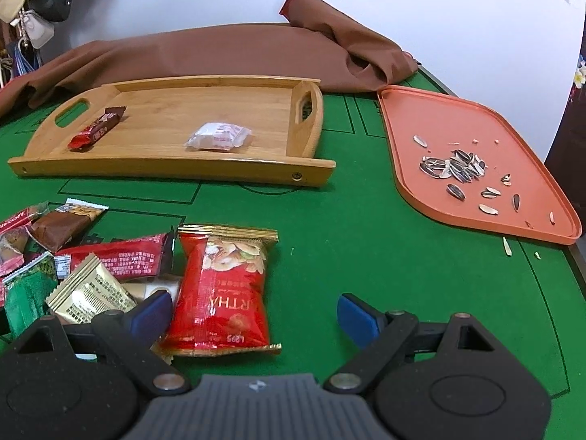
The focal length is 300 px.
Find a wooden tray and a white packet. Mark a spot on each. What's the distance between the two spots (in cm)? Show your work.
Wooden tray: at (165, 166), depth ≈ 26.2 cm
White packet: at (220, 136), depth ≈ 27.8 cm
Difference in the image plane ≈ 5.7 cm
Depth difference = 27.8 - 26.2 = 1.6 cm
Distance = sqrt(difference in the image plane^2 + depth difference^2) = sqrt(5.7^2 + 1.6^2) = 5.9 cm
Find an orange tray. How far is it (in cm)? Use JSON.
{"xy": [404, 134], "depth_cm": 34.1}
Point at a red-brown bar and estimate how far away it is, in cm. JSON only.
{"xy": [98, 130], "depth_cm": 32.3}
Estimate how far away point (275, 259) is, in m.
0.206
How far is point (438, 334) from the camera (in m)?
0.078
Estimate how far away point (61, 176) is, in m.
0.290
